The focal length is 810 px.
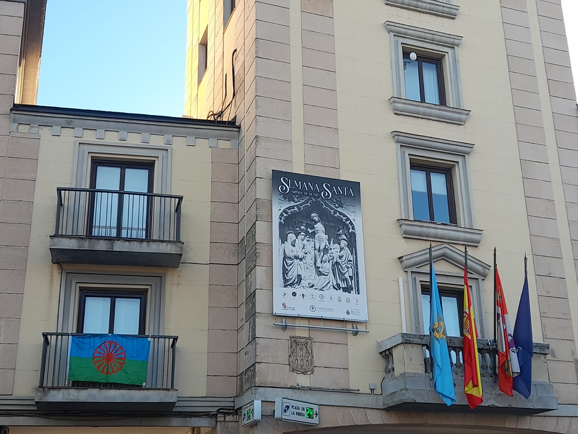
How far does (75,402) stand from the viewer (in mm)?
15742

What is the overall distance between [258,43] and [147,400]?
853 centimetres

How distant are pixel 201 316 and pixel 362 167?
503cm

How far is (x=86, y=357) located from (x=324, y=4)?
10.4 meters

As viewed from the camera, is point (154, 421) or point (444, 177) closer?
point (154, 421)

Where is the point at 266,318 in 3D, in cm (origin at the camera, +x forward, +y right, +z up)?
(1656, -45, -208)

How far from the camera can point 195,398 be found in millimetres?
17016

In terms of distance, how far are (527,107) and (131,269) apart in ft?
36.0

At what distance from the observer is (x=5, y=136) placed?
60.8ft

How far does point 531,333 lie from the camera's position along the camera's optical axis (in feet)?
56.1

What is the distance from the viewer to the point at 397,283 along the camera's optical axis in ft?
58.7

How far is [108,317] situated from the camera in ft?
57.5

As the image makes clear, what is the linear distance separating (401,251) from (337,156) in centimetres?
262

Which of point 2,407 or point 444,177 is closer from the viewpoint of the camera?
point 2,407

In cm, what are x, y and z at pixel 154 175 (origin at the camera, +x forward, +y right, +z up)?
(1900, -316, 97)

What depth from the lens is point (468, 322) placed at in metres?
16.5

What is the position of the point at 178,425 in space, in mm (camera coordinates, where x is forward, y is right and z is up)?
(16812, -2280, -4308)

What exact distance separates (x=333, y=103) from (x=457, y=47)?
4205 millimetres

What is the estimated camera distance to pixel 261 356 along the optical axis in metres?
16.2

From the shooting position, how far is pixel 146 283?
1783 cm
